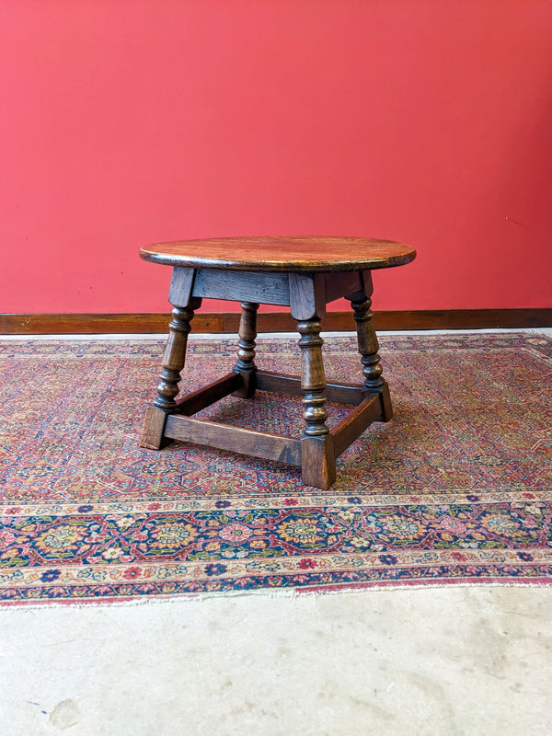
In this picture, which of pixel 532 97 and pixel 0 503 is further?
pixel 532 97

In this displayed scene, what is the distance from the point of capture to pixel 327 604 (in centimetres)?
120

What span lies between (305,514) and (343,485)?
0.65ft

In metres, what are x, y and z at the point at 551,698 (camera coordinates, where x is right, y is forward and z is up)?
(0.45, 0.99, -0.54)

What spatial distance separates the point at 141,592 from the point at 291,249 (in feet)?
3.38

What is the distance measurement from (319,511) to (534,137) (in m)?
2.66

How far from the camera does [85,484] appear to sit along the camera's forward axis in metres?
1.68

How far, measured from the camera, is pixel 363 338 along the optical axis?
2.12 m

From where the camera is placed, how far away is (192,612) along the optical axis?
118 centimetres

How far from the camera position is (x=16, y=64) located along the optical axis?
9.98 ft

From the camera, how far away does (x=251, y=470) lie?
1.77 meters

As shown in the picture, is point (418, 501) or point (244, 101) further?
point (244, 101)

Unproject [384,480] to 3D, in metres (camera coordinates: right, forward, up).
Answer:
(0.31, 1.70, -0.32)

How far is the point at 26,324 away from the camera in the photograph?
10.8 feet

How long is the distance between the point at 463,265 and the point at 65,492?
2537mm

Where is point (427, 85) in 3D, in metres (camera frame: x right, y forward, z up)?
(0.79, 3.13, 1.48)

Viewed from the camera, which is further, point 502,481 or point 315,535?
point 502,481

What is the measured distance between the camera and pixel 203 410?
228 centimetres

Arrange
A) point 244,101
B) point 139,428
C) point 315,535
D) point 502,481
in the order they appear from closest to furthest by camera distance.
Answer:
point 315,535 < point 502,481 < point 139,428 < point 244,101

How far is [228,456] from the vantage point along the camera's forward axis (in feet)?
6.13

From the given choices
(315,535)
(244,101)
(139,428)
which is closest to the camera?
(315,535)

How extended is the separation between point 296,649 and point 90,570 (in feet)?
1.62

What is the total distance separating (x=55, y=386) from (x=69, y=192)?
4.07ft
